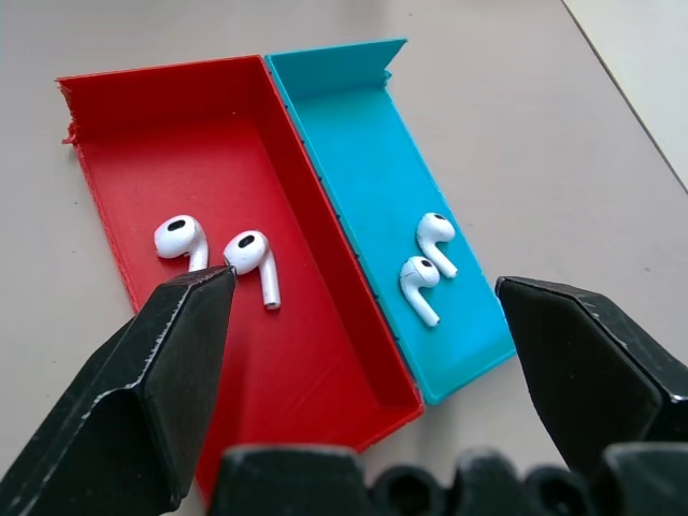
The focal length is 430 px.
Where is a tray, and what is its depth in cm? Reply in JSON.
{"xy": [197, 139], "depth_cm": 17.4}
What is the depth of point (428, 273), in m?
0.174
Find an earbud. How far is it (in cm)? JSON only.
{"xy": [247, 252], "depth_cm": 15.2}
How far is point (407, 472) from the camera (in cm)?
5.8
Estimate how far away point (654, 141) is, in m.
0.293
